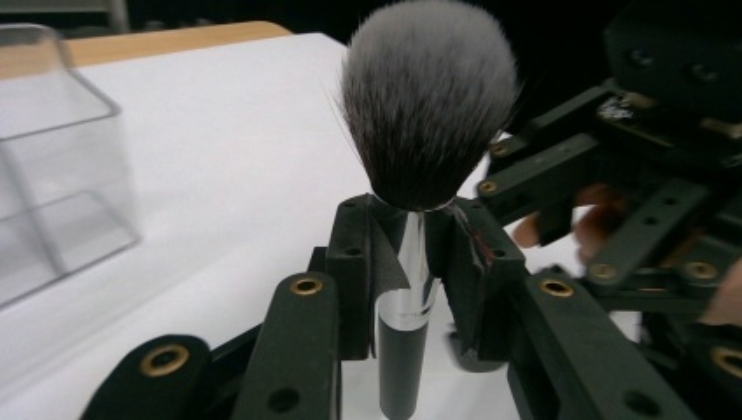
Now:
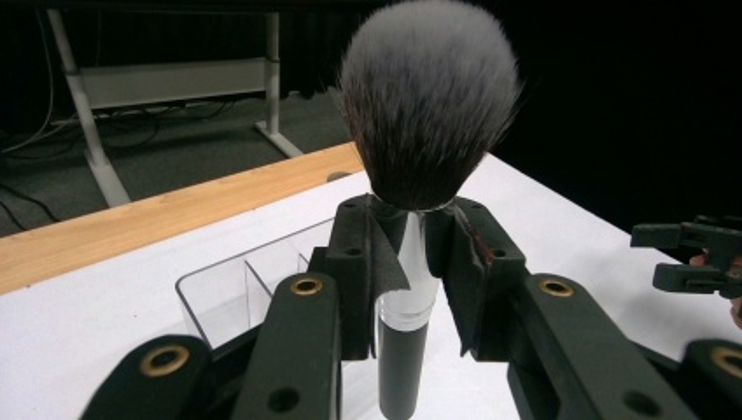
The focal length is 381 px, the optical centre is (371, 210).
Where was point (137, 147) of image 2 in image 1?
out of view
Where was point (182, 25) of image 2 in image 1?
out of view
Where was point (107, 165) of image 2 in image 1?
out of view
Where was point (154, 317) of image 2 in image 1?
out of view
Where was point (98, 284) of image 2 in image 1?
out of view
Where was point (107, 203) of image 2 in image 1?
out of view
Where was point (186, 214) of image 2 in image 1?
out of view
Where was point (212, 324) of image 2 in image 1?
out of view
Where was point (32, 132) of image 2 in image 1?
out of view
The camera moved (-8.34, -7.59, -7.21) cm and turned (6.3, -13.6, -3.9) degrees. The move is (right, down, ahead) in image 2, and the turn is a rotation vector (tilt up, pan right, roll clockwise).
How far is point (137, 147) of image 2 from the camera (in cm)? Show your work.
Same point in image 1: out of view, so can't triangulate
Estimated depth ≈ 163.5 cm
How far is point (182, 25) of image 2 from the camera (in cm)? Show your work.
Same point in image 1: out of view, so can't triangulate
Estimated depth ≈ 165.4 cm
